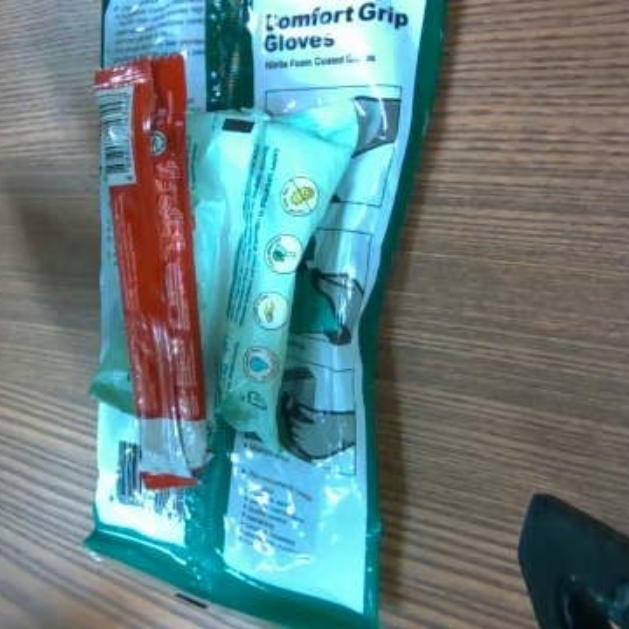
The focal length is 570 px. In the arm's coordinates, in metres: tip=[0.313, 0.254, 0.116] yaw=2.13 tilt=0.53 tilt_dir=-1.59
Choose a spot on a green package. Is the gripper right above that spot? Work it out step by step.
Green package: pixel (259, 540)
Where the gripper would land: (401, 364)
Offset right in the image ≈ -0.049 m
Offset up in the image ≈ -0.075 m
Image right, in the arm's axes = (cos(yaw), sin(yaw)) = (cos(2.13), sin(2.13)) = (-0.531, 0.848)
Image up, in the arm's axes = (-sin(yaw), cos(yaw)) = (-0.848, -0.531)
Move = offset right × image right + offset up × image up = -0.049 × (-0.531, 0.848) + (-0.075) × (-0.848, -0.531) = (0.090, -0.002) m
Target = tip + move = (0.313, 0.254) + (0.090, -0.002) = (0.403, 0.252) m
Distance to move = √(0.090² + (-0.002)²) = 0.090 m
Lined up (within 0.02 m)? 0.090 ≥ 0.02, so no
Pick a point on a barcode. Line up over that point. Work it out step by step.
Barcode: pixel (116, 98)
Where the gripper would land: (401, 364)
Offset right in the image ≈ -0.087 m
Offset up in the image ≈ 0.091 m
Image right, in the arm's axes = (cos(yaw), sin(yaw)) = (cos(2.13), sin(2.13)) = (-0.531, 0.848)
Image up, in the arm's axes = (-sin(yaw), cos(yaw)) = (-0.848, -0.531)
Move = offset right × image right + offset up × image up = -0.087 × (-0.531, 0.848) + 0.091 × (-0.848, -0.531) = (-0.031, -0.122) m
Target = tip + move = (0.313, 0.254) + (-0.031, -0.122) = (0.282, 0.132) m
Distance to move = √((-0.031)² + (-0.122)²) = 0.126 m
Lined up already (within 0.02 m)? 0.126 ≥ 0.02, so no
